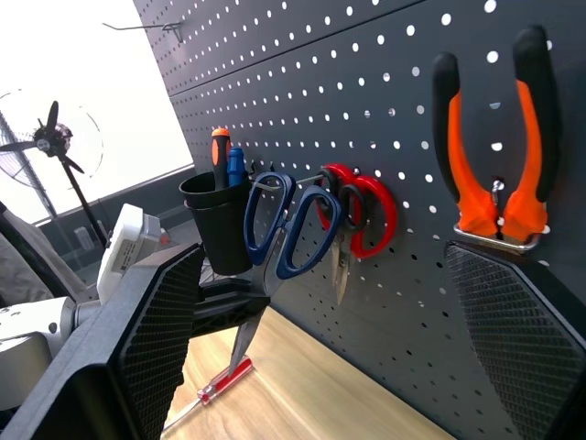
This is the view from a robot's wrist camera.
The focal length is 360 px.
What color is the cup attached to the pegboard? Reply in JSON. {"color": "black"}
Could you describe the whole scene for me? A dark pegboard with hand tools hanging on it stands behind a light wooden work surface, where a screwdriver is lying. Two dark, textured gripper fingers reach in from the bottom of the view. On the left there is some white equipment, with a fan in front of a bright white area behind it.
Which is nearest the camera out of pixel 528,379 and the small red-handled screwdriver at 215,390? Pixel 528,379
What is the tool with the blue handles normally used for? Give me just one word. Cutting
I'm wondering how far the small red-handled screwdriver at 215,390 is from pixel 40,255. 119.7 cm
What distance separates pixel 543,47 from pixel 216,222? 33.1 cm
